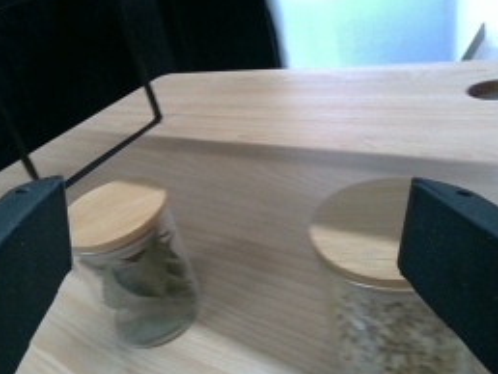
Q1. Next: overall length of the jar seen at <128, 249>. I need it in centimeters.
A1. It measures roughly 10.1 centimeters.

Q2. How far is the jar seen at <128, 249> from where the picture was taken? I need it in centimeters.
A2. 22.2 centimeters or so.

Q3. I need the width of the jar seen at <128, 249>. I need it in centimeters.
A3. Approximately 5.7 centimeters.

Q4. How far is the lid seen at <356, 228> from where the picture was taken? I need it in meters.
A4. Looks like 0.177 meters.

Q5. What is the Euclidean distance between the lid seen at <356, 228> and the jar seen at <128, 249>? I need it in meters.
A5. The distance is about 0.114 meters.

